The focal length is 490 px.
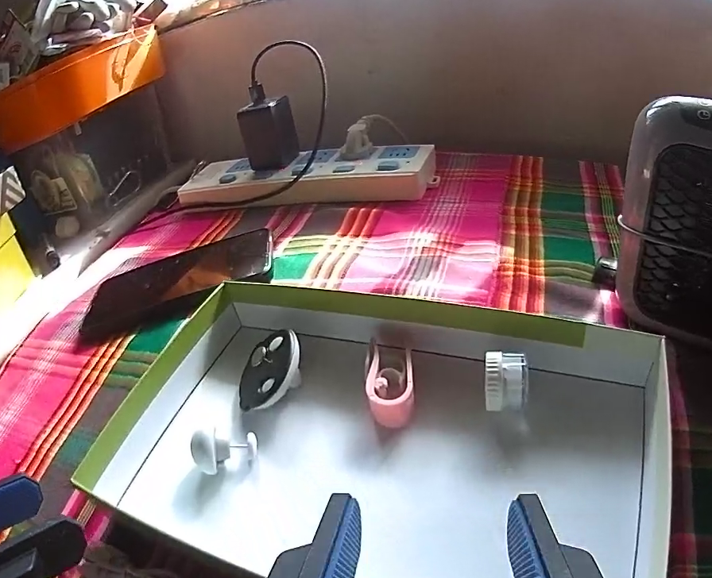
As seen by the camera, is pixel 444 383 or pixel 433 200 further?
pixel 433 200

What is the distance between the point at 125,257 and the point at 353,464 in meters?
0.34

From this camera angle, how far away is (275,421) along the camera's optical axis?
236mm

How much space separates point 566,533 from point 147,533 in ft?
0.58

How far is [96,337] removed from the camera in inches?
13.30

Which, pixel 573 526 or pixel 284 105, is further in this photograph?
pixel 284 105

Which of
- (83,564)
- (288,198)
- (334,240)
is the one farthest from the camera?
(288,198)

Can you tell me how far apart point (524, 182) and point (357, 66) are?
0.25 metres

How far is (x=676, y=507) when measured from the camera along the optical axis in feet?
0.51

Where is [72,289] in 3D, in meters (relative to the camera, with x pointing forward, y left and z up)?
(0.418, 0.274, 0.013)

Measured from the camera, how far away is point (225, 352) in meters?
0.28

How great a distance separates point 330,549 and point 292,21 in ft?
1.89

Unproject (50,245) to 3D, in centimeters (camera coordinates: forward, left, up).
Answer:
(52.1, 37.8, 7.1)

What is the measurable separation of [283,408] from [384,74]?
16.48 inches

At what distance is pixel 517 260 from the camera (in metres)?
0.32

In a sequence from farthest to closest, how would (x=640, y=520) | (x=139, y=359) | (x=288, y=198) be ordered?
(x=288, y=198)
(x=139, y=359)
(x=640, y=520)

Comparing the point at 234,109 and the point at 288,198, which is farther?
the point at 234,109

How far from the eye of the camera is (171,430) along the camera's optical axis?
0.797 feet

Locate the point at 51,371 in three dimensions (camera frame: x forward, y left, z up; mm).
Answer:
(321, 237, -50)

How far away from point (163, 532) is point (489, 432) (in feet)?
0.47

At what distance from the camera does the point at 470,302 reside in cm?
28.3

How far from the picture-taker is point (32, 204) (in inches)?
21.71

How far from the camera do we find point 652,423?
17.5 centimetres
